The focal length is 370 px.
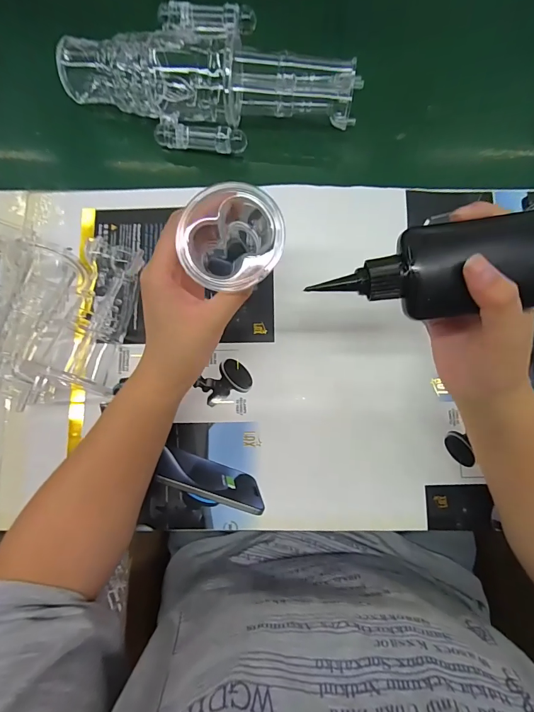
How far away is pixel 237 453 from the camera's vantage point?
1.142 feet

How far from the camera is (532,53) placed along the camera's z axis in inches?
18.59

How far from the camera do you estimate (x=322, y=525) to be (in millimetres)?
333

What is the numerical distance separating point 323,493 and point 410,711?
151 millimetres

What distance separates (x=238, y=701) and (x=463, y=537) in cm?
38.7

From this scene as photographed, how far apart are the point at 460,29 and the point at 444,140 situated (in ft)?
0.441

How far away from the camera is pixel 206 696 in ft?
0.727

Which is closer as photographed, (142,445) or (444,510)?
(142,445)

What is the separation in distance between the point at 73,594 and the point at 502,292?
35.2cm

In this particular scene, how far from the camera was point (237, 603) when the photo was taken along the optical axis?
30.0 centimetres

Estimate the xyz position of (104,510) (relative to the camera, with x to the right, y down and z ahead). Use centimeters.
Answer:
(-12.4, 11.7, 28.1)

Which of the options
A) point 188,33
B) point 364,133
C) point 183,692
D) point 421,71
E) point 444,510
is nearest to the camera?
point 183,692

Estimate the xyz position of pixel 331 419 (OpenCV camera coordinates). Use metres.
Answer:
(0.061, 0.060, 0.351)

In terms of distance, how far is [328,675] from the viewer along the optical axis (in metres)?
0.239

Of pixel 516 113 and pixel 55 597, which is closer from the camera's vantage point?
pixel 55 597

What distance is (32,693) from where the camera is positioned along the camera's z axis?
8.37 inches

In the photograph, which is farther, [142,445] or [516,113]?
[516,113]

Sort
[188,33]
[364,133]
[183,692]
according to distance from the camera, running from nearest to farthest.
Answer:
[183,692]
[188,33]
[364,133]

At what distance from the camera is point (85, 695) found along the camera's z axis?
0.782ft

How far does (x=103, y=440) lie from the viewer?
0.275m

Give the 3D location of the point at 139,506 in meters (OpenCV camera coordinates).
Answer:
(-0.108, 0.127, 0.312)

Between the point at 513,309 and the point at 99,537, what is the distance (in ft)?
1.047

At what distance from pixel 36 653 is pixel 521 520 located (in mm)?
364
